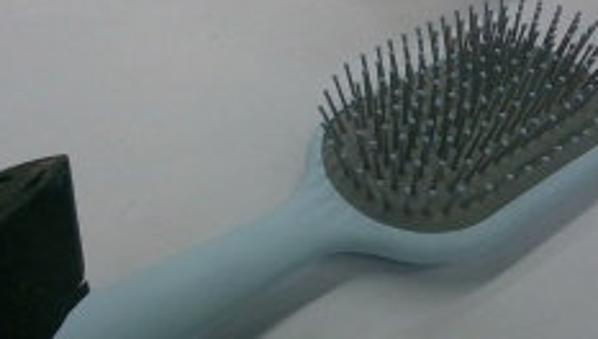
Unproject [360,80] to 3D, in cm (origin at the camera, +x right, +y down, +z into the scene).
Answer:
(2.7, -3.8, 23.7)

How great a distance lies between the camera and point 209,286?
16.4cm

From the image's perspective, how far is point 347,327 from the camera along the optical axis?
0.166 meters

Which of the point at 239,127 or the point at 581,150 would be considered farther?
the point at 239,127

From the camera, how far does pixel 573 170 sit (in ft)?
0.624

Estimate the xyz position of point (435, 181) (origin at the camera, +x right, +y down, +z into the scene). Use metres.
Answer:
(0.043, 0.003, 0.176)

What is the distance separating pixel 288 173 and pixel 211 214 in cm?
3.2

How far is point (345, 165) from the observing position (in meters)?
0.185

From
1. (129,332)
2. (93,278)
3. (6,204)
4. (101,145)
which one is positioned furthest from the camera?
(101,145)

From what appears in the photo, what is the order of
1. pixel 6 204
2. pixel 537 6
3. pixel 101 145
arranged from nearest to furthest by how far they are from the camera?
pixel 6 204, pixel 101 145, pixel 537 6

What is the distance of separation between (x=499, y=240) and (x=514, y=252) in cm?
1.0

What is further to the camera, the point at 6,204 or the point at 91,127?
the point at 91,127

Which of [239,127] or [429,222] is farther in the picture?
[239,127]

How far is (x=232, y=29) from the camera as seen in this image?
0.263 meters

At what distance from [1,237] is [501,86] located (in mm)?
169

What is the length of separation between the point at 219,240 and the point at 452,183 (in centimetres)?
7.5

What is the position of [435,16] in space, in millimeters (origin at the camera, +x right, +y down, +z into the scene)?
(67, -75, 266)

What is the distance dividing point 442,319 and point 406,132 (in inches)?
2.33

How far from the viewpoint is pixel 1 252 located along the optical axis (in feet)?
0.235

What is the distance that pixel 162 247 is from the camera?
0.185 metres

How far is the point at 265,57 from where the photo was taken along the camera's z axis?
249 millimetres

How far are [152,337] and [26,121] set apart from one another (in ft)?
0.389

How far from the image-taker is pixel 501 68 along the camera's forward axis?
202 mm
